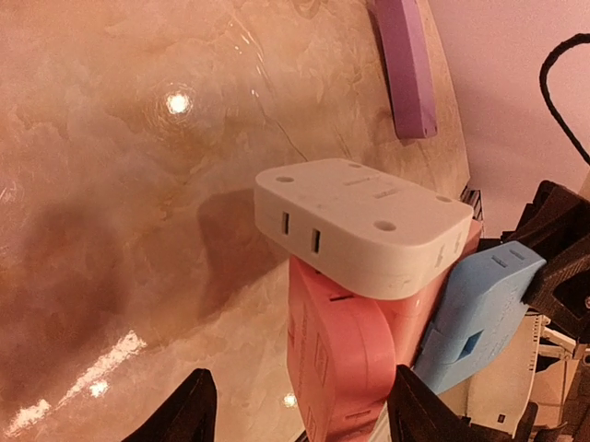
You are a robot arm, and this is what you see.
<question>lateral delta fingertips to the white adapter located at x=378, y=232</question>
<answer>right: 0.018 m</answer>
